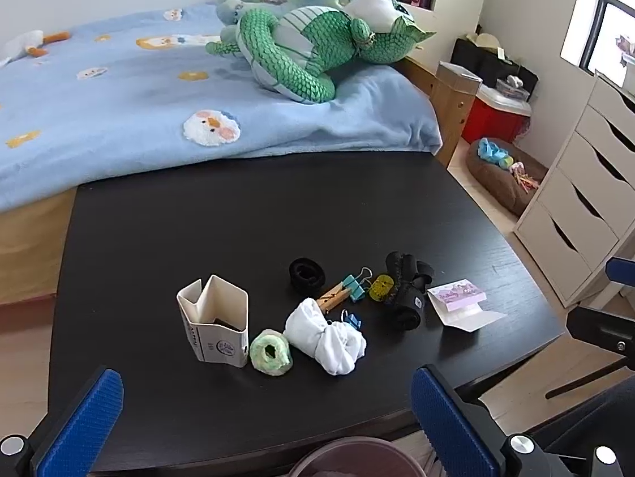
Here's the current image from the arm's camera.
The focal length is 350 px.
**Question:** Based on the photo, is the green scrunchie located at (270, 352) too wide to grip with fingers that open to 8.1 cm?
**Answer:** nope

**Question:** Centring the white paper carton located at (220, 301) horizontally in the frame: does it need to travel right or left?
**Answer:** right

**Question:** The location of the green scrunchie located at (270, 352): how do I move the white paper carton located at (220, 301) there, using the camera's left/right, up/down and forward/back? Measure in centimeters. Count left and up and forward as positive.
**Answer:** (-4.0, -4.4, +1.5)

